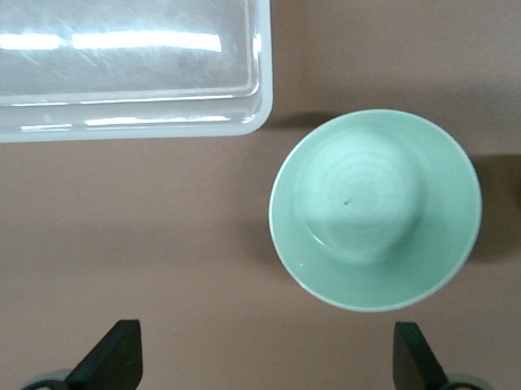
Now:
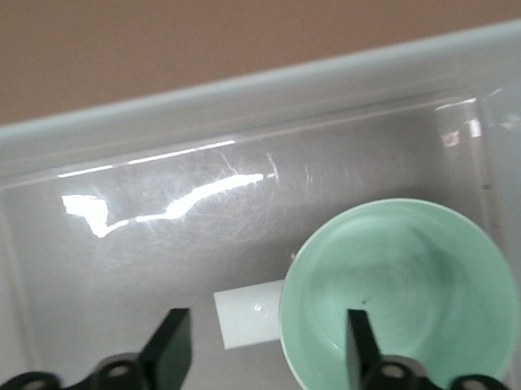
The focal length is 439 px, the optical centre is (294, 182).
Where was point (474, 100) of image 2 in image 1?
out of view
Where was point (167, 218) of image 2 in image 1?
out of view
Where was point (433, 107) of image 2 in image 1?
out of view
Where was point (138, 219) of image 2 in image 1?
out of view
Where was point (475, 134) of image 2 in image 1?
out of view
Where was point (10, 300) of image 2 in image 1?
out of view
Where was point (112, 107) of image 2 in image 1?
out of view
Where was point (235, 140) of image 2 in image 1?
out of view
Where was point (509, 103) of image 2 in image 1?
out of view
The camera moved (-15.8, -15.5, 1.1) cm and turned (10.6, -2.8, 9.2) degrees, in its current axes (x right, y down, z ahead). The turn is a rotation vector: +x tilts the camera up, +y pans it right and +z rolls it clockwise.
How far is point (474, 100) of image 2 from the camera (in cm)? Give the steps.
In image 1: out of view, so can't triangulate
Depth ≈ 25.5 cm
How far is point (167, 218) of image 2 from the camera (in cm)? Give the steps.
In image 1: out of view, so can't triangulate
Depth ≈ 26.3 cm
